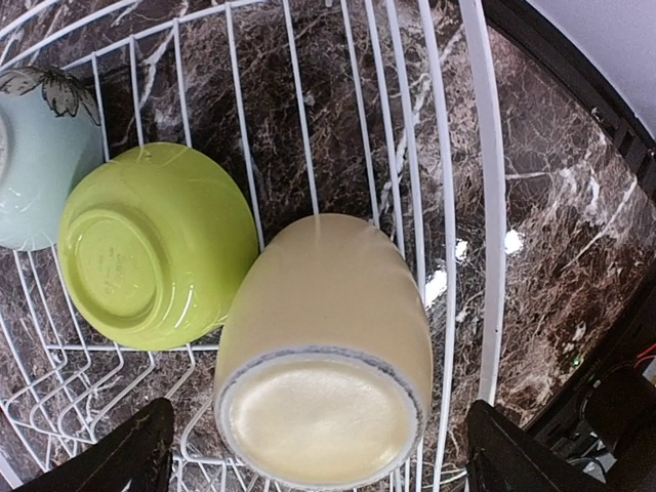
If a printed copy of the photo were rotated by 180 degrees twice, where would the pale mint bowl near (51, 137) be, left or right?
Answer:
left
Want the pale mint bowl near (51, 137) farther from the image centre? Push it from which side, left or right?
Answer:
right
